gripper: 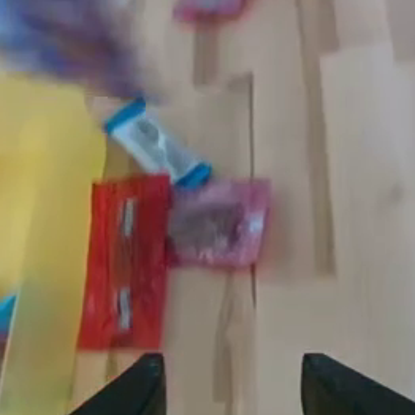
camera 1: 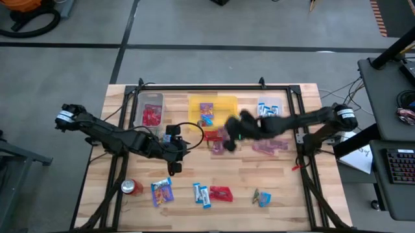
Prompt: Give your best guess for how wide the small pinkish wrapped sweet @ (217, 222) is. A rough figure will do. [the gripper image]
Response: 57 millimeters

